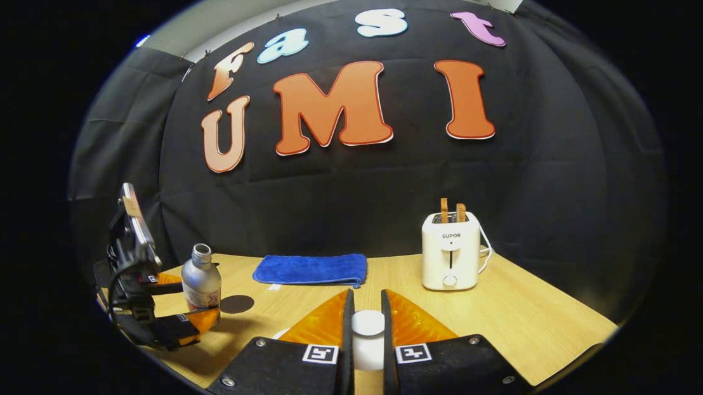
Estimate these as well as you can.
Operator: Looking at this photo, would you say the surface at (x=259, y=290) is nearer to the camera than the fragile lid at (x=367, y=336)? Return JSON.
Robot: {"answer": false}
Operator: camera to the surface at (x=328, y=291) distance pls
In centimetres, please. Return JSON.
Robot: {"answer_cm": 43.7}
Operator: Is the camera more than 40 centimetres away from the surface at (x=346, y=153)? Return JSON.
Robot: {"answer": true}
